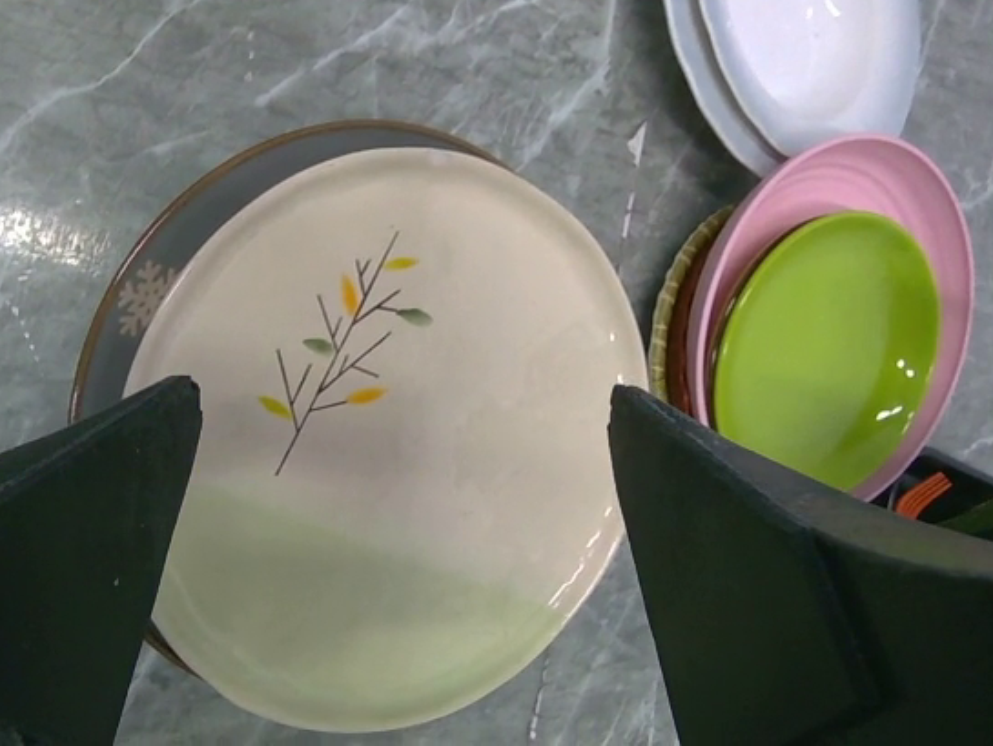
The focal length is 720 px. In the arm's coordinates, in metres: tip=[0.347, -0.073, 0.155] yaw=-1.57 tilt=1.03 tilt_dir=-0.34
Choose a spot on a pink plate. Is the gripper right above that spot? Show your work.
Pink plate: pixel (857, 172)
Going straight down, the gripper lands at: (270, 379)
Offset right in the picture ≈ 0.291 m
Offset up in the picture ≈ 0.104 m
Picture right, in the arm's axes = (cos(yaw), sin(yaw)) = (cos(-1.57), sin(-1.57)) = (0.001, -1.000)
Picture up, in the arm's axes = (-sin(yaw), cos(yaw)) = (1.000, 0.001)
Move = offset right * picture right + offset up * picture up = 0.291 * (0.001, -1.000) + 0.104 * (1.000, 0.001) = (0.104, -0.291) m
New position = tip + move = (0.347, -0.073) + (0.104, -0.291) = (0.451, -0.364) m
Distance to move = sqrt(0.104^2 + (-0.291)^2) = 0.309 m
Lined up (within 0.02 m)? 0.309 >= 0.02, so no
